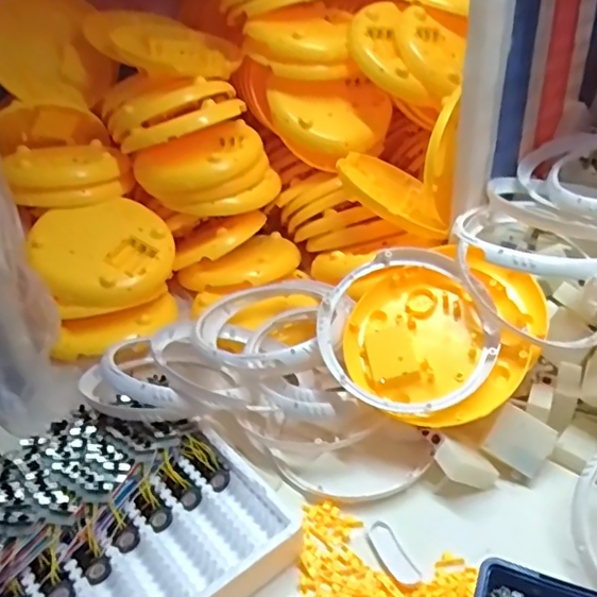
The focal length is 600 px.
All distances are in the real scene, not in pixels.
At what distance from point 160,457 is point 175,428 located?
3.5cm

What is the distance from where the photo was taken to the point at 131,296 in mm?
765

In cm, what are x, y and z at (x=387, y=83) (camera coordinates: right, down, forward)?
(11.6, -28.1, 78.3)

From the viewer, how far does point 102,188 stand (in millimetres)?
832

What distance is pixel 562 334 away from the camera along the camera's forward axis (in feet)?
2.184

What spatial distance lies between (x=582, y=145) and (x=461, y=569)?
563 mm

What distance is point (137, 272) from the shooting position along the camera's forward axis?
768mm

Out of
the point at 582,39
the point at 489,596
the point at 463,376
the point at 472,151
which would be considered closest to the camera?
the point at 489,596

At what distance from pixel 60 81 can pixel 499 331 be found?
713 millimetres

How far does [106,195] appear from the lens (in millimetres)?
831

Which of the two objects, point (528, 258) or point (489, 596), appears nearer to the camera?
point (489, 596)

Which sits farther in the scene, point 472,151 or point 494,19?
point 472,151

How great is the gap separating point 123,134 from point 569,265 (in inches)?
23.20

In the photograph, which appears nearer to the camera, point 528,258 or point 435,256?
point 528,258

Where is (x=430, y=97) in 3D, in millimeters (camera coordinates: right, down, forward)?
(173, -263, 785)

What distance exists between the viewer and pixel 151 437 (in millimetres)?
605

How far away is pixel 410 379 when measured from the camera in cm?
61.7

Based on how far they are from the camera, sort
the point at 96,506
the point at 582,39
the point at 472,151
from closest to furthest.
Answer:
1. the point at 96,506
2. the point at 472,151
3. the point at 582,39

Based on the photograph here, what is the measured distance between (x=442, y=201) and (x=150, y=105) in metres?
0.412

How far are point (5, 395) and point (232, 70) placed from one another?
1.736 feet

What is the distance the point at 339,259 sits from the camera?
791mm

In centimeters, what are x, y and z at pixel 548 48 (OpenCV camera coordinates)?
(29.9, -29.9, 71.7)

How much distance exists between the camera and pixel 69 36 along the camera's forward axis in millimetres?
914
